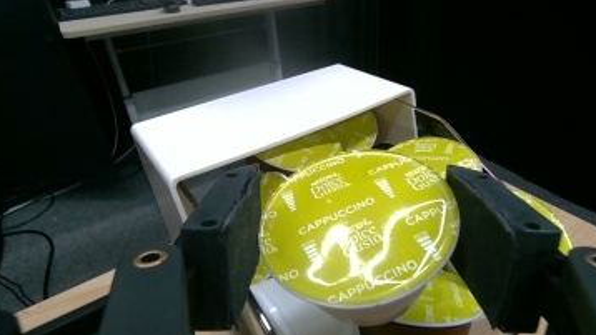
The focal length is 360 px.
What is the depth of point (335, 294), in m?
0.078
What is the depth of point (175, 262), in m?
0.065
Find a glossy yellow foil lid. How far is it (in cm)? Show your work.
Location: (358, 225)
Edge pixels: (261, 235), (458, 220)
Apparent size = √((458 − 261)² + (235 − 220)²) = 198 px
Physical size ≈ 4.9 cm
Distance from the camera = focal length × physical size ÷ apparent size = 360 × 4.9 ÷ 198 = 8.9 cm
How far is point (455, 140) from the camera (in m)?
0.183
